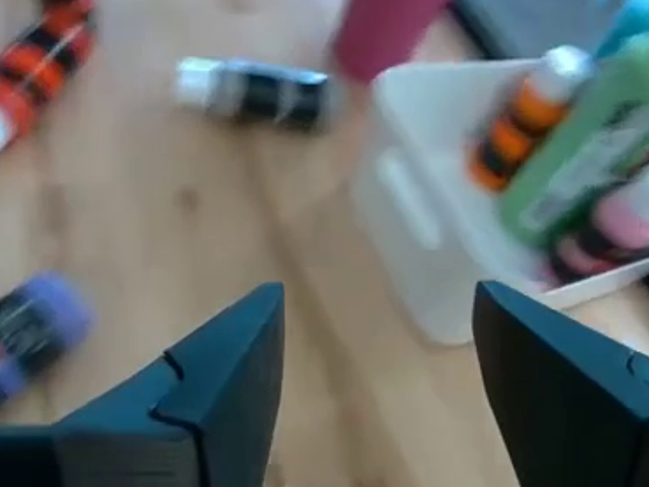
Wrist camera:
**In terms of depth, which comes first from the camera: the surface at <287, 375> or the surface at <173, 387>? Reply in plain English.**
Going with the surface at <173, 387>.

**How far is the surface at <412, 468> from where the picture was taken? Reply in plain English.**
Around 268 mm.

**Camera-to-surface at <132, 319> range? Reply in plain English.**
The surface at <132, 319> sits about 269 mm away.

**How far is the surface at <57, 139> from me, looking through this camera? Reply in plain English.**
Depth: 312 mm.

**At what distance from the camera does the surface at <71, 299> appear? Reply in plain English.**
Estimated at 233 mm.

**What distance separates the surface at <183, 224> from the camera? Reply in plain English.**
Close to 305 mm.

